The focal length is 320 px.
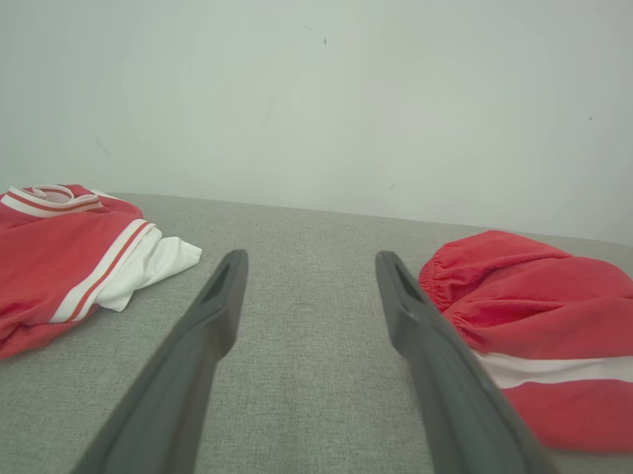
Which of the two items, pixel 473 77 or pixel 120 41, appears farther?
pixel 473 77

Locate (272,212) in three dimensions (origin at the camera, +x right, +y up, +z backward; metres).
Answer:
(-0.063, 0.034, -0.459)

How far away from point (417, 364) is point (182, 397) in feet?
0.178

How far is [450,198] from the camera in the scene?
0.718 metres

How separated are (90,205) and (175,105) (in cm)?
37.1

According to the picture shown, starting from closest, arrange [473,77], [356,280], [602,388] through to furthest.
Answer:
1. [602,388]
2. [356,280]
3. [473,77]

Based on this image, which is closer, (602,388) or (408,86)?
(602,388)

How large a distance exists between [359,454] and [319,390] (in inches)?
1.82

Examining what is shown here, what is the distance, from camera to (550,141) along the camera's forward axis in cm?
68.5

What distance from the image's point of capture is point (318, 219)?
45.7cm

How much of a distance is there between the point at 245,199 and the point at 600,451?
619 mm

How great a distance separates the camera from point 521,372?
22.0cm

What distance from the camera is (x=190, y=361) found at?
6.8cm

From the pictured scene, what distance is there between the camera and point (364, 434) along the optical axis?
197 mm

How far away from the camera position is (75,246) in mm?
254

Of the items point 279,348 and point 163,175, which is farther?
point 163,175

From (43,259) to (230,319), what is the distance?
9.73 inches

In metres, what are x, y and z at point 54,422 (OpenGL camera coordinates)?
(-0.157, -0.112, -0.173)

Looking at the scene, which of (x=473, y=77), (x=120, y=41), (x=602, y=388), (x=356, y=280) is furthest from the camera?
(x=473, y=77)

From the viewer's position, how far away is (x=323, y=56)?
0.577 meters

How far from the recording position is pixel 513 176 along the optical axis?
710 mm

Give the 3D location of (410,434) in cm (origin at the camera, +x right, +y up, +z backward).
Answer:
(6.1, -12.8, -20.1)

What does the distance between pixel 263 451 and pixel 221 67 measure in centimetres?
59.4
